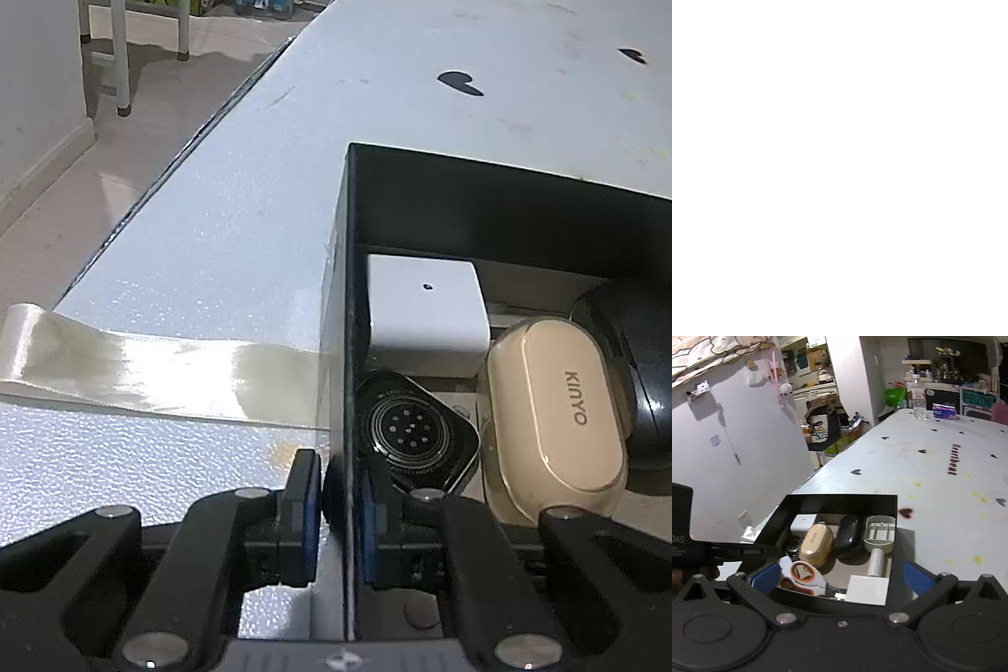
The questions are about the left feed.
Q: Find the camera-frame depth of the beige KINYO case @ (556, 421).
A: 17.7 centimetres.
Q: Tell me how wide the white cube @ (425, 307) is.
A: 4.3 centimetres.
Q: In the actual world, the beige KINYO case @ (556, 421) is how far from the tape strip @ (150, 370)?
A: 13.4 centimetres.
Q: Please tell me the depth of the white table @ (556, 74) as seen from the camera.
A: 42.0 centimetres.
